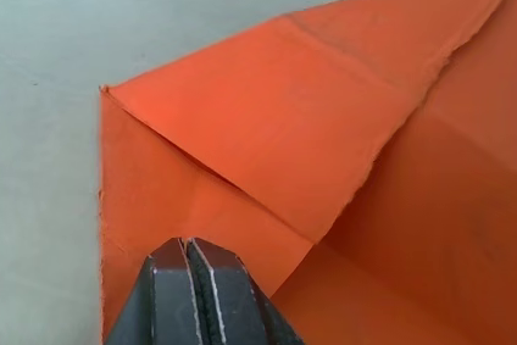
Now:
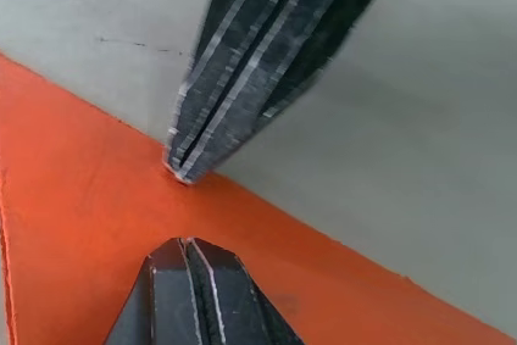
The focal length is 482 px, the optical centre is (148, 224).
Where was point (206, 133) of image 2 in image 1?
moved
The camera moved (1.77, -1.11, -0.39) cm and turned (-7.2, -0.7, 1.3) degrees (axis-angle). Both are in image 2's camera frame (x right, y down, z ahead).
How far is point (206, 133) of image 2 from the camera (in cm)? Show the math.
In image 1: it moved, so can't triangulate
Depth by eye ≈ 10.2 cm
